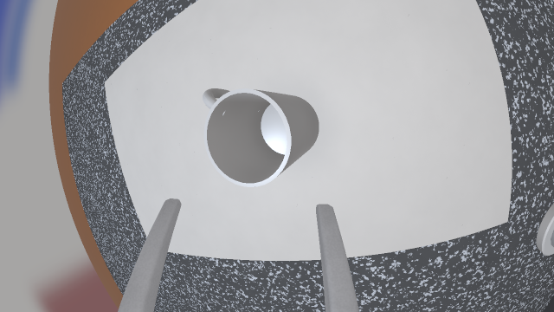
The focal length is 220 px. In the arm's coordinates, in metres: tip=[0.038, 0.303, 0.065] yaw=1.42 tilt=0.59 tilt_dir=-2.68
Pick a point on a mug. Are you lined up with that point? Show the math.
Mug: pixel (256, 133)
Where the gripper would land: (317, 144)
Offset right in the picture ≈ -0.066 m
Offset up in the picture ≈ 0.010 m
Picture right, in the arm's axes = (cos(yaw), sin(yaw)) = (cos(1.42), sin(1.42)) = (0.150, 0.989)
Picture up, in the arm's axes = (-sin(yaw), cos(yaw)) = (-0.989, 0.150)
Move = offset right × picture right + offset up × picture up = -0.066 × (0.150, 0.989) + 0.010 × (-0.989, 0.150) = (-0.020, -0.064) m
Target = tip + move = (0.038, 0.303) + (-0.020, -0.064) = (0.018, 0.239) m
Distance to move = √((-0.020)² + (-0.064)²) = 0.067 m
Lined up (within 0.02 m)? 0.067 ≥ 0.02, so no
